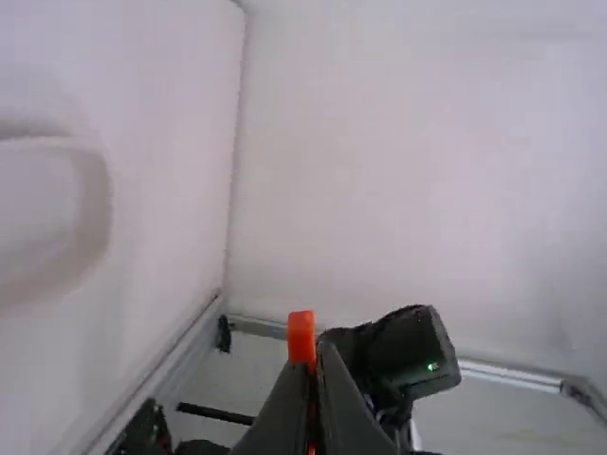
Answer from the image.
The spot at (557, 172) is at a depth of 34.2 inches.
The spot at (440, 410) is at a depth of 40.6 inches.
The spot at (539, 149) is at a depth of 34.0 inches.
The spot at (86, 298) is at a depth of 17.7 inches.
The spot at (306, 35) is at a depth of 33.7 inches.
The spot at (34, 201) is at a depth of 13.7 inches.
